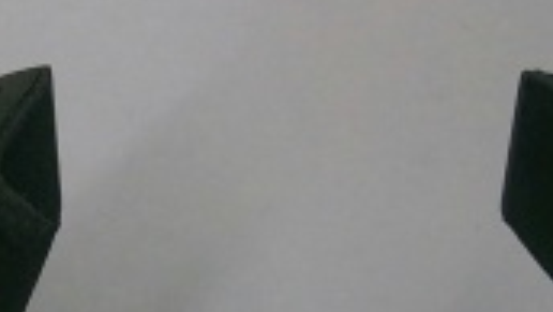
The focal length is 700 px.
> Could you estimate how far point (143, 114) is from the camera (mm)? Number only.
194
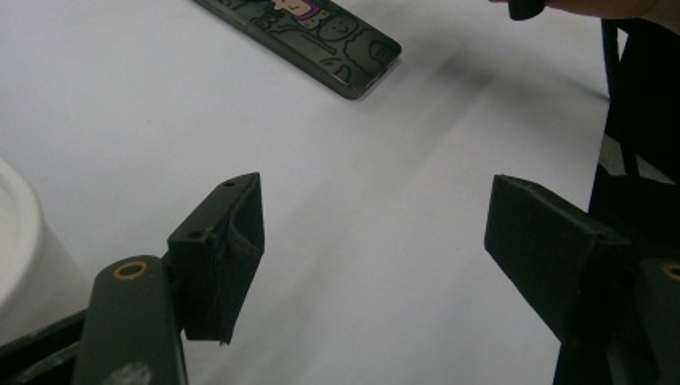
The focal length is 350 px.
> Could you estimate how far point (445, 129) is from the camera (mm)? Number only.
254
